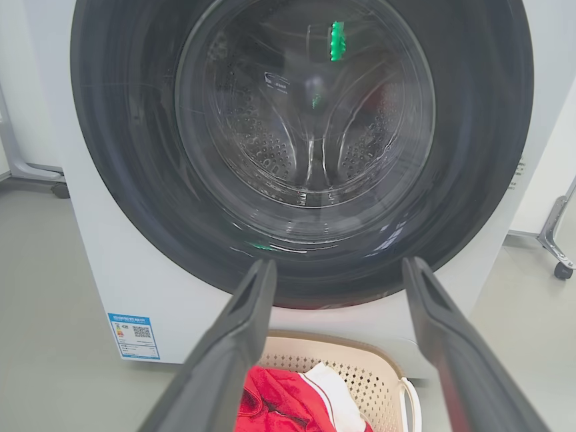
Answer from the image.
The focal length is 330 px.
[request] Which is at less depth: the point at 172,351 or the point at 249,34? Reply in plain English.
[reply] When the point at 172,351 and the point at 249,34 are compared by distance to the camera, the closer is the point at 249,34.
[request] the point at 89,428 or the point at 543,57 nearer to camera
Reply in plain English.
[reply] The nearer to the camera, of the point at 89,428 and the point at 543,57, is the point at 543,57.
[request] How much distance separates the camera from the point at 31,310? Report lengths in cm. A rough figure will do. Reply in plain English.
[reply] The point at 31,310 appears at a camera distance of 62 cm.
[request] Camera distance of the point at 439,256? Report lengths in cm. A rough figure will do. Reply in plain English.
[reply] Seen from the camera, the point at 439,256 lies at a depth of 38 cm.
